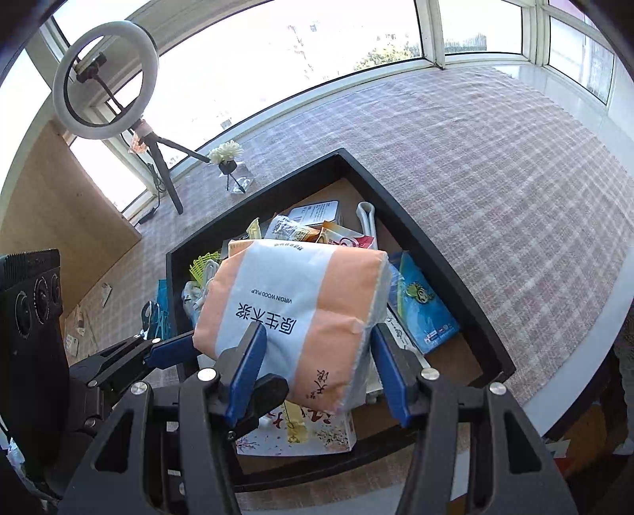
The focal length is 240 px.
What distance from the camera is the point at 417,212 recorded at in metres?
0.300

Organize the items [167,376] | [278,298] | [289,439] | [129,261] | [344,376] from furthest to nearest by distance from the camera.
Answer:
[129,261]
[167,376]
[289,439]
[278,298]
[344,376]

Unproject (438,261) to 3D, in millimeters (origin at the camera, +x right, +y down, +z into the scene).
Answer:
(116, -3, 214)

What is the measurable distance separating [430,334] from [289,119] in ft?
1.772

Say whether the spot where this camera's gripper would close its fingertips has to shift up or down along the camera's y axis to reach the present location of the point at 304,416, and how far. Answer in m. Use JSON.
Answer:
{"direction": "down", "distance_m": 0.104}

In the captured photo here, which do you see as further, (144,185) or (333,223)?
(144,185)

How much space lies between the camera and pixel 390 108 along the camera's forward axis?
1.410ft

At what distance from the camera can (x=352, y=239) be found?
0.244 metres

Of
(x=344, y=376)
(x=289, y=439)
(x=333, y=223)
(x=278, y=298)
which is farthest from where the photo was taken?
(x=333, y=223)

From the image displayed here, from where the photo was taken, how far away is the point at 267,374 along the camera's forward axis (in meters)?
0.107

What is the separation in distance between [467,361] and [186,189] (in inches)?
24.46

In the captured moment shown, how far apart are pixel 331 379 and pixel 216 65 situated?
63.9 cm

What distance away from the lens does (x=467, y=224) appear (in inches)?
10.67

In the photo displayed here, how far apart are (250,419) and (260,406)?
0.038 feet

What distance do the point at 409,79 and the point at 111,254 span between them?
0.917 m

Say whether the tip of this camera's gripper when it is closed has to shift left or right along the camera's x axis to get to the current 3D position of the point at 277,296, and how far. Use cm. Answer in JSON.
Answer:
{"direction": "left", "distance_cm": 2.3}

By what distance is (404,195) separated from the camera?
318mm

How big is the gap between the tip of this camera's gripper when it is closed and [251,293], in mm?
44

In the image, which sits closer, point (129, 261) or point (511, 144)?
point (511, 144)

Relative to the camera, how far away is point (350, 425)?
18.7 centimetres

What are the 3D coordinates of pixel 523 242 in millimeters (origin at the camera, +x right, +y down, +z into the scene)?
(269, -28, 234)

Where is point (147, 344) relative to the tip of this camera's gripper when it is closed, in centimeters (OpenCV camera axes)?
(-12.1, 2.0, 0.4)

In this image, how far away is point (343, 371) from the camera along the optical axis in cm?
10.5

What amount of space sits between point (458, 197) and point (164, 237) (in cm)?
54.6

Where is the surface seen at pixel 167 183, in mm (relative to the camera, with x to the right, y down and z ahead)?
(-315, -169, 421)

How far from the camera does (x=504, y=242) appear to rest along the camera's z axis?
0.245 metres

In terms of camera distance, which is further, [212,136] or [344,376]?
[212,136]
